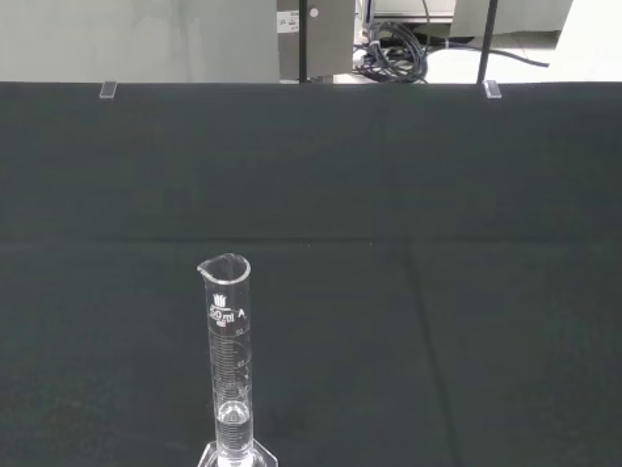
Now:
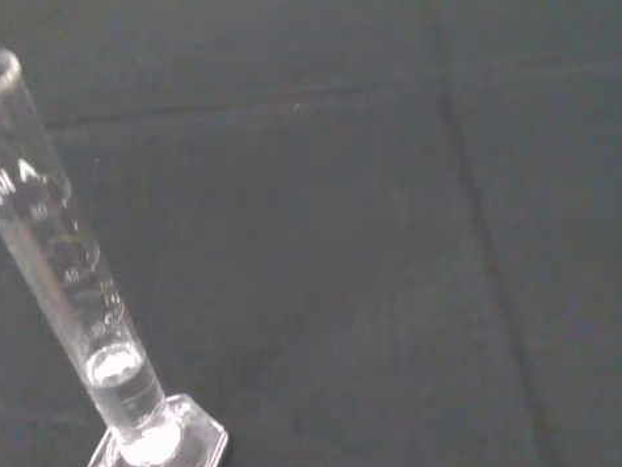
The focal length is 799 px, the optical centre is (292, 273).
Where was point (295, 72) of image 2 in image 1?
[306, 221]
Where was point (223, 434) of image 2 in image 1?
[276, 463]
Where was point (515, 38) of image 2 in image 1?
[454, 219]
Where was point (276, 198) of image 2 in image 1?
[298, 312]
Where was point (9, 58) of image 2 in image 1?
[245, 261]
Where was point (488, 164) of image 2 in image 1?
[435, 307]
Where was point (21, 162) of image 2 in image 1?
[241, 309]
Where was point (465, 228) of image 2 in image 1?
[420, 348]
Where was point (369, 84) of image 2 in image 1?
[357, 238]
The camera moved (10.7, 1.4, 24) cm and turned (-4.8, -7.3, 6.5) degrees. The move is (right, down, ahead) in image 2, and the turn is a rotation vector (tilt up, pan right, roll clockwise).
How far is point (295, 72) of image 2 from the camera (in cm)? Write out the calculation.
Same point in image 1: (306, 221)
Lens distortion: small
Corrected for the turn = (306, 221) rotated by (4.8, 7.3, -6.5) degrees = (399, 145)
Parallax in x = 399 - 295 = 104 px
Pixels from centre = 399 - 292 = 107 px
Depth = (focal length * move right - pixels from centre * move ahead) / parallax = (799 * 10.7 - 107 * 24) / 104 = (8549.3 - 2568) / 104 = 5981.3 / 104 = 57.5 cm
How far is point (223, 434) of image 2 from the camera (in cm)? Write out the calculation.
Same point in image 1: (276, 463)
Lens distortion: small
Corrected for the turn = (276, 463) rotated by (4.8, 7.3, -6.5) degrees = (395, 389)
Parallax in x = 395 - 223 = 172 px
Pixels from centre = 395 - 292 = 103 px
Depth = (focal length * move right - pixels from centre * move ahead) / parallax = (799 * 10.7 - 103 * 24) / 172 = (8549.3 - 2472) / 172 = 6077.3 / 172 = 35.3 cm
